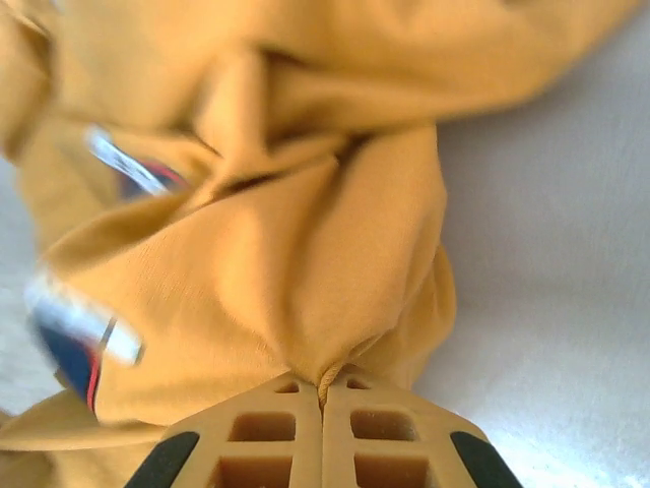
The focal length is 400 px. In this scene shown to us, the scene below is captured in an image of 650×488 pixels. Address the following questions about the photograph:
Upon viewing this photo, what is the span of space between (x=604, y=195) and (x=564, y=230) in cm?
1.5

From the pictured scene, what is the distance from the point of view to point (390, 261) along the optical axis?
10.3 centimetres

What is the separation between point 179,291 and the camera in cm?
10.1

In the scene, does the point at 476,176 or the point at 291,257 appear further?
the point at 476,176

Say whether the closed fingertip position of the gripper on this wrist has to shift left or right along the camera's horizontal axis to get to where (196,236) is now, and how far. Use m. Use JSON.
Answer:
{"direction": "left", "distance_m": 0.034}

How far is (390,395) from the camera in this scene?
0.249 feet

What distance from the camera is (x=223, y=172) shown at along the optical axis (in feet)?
0.417

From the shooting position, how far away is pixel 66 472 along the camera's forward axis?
121 millimetres

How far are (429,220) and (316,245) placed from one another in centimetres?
3.5

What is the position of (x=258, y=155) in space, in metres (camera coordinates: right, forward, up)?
(-0.020, 0.124, 0.027)

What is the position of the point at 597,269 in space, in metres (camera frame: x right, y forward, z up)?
(0.085, 0.123, -0.009)

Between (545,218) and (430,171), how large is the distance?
4.4cm

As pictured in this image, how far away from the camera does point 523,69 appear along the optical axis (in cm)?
12.1

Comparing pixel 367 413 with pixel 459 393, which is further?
pixel 459 393

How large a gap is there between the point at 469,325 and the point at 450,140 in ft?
0.225

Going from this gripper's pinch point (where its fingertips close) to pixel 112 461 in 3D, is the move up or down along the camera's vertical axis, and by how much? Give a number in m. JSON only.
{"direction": "down", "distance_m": 0.032}

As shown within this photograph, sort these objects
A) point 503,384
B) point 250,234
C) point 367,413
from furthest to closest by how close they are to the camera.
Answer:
point 503,384
point 250,234
point 367,413

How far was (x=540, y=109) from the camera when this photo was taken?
0.131 meters

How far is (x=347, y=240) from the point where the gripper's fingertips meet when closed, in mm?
38

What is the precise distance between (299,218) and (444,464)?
0.237ft

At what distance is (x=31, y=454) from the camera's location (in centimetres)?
11.7

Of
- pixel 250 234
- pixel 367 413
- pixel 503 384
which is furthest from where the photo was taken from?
pixel 503 384

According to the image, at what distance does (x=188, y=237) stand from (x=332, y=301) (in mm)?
42

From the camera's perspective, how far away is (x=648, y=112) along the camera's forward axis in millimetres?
116

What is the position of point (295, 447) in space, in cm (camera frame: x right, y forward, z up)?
(-0.4, 6.0, -3.1)

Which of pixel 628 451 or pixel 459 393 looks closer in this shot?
pixel 628 451

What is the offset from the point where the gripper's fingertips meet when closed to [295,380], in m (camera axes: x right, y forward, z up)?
(-0.006, -0.011, 0.005)
